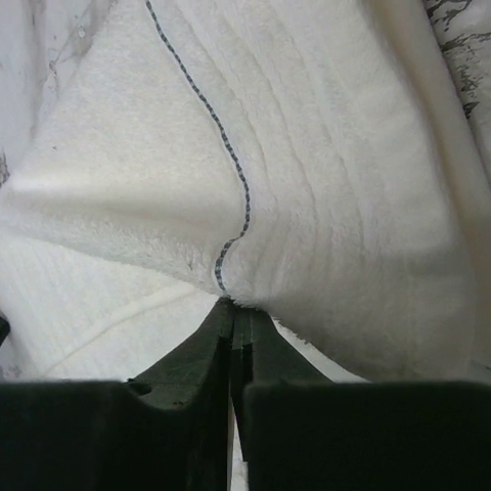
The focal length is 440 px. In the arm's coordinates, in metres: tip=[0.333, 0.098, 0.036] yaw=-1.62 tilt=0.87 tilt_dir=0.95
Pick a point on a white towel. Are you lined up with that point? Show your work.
White towel: at (240, 171)
Spot straight below the gripper: (284, 279)
Error right in the picture ≈ -0.012 m
Error up in the picture ≈ 0.040 m
Picture right, in the arm's axes = (cos(yaw), sin(yaw)) = (cos(-1.62), sin(-1.62)) = (-0.049, -0.999)
Picture up, in the arm's axes = (-sin(yaw), cos(yaw)) = (0.999, -0.049)
Move = error right * picture right + error up * picture up = -0.012 * (-0.049, -0.999) + 0.040 * (0.999, -0.049) = (0.041, 0.010) m
Goal = tip + move = (0.333, 0.098) + (0.041, 0.010) = (0.374, 0.108) m
Distance to move = sqrt(0.041^2 + 0.010^2) = 0.042 m
Lined up (within 0.02 m)? 0.042 >= 0.02, so no
